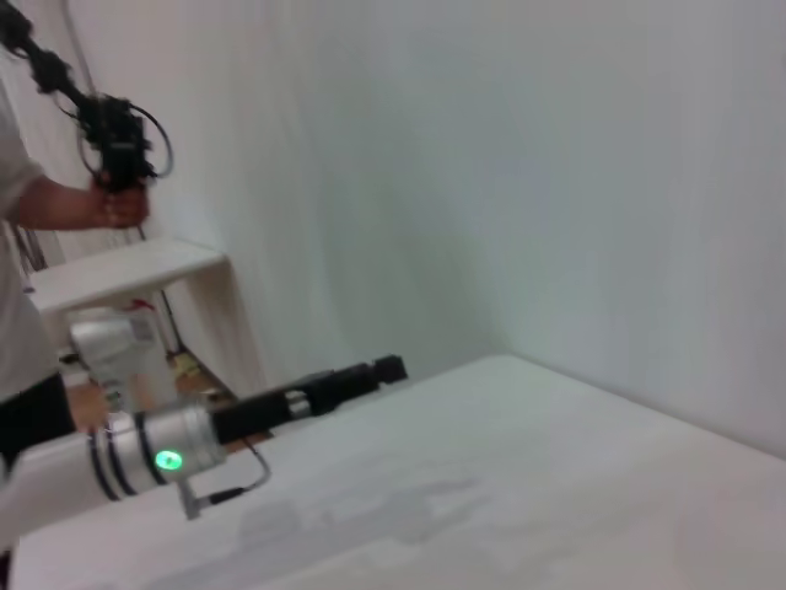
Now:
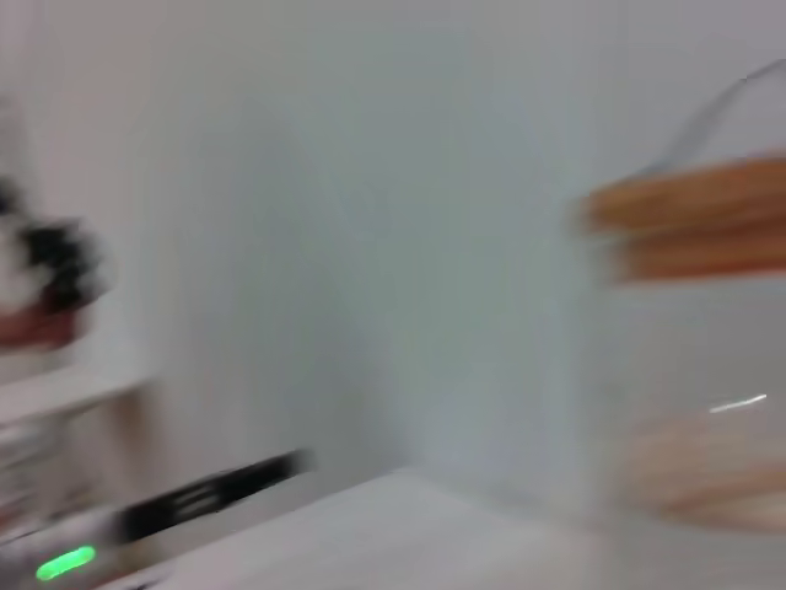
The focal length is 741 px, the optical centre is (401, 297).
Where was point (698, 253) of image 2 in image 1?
out of view
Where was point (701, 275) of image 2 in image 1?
out of view
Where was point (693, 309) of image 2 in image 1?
out of view
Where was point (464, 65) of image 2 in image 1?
out of view
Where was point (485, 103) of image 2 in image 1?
out of view
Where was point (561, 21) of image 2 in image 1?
out of view
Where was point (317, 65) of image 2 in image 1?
out of view
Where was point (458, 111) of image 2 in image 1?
out of view
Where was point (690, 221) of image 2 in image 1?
out of view
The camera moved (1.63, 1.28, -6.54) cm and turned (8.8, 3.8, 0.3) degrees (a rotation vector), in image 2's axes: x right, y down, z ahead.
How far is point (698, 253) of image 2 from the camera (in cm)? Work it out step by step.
Match in image 1: out of view, so can't triangulate
Depth by eye ≈ 24.0 cm
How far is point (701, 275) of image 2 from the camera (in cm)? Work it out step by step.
Match in image 1: out of view, so can't triangulate
Depth by eye ≈ 24.2 cm
